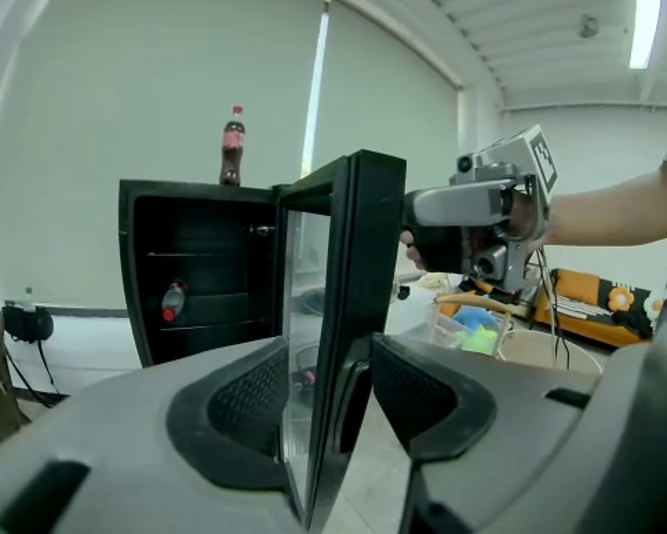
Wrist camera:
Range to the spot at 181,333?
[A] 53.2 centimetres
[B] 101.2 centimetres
[A]
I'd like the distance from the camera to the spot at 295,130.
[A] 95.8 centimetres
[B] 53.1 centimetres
[A]
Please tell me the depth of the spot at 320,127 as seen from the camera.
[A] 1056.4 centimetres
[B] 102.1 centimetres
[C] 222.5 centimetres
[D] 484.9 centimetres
[B]
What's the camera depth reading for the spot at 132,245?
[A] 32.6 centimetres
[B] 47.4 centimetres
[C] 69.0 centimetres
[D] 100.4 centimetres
[A]
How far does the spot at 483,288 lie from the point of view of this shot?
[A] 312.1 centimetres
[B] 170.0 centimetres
[B]
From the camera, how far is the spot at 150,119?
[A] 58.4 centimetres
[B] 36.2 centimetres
[A]
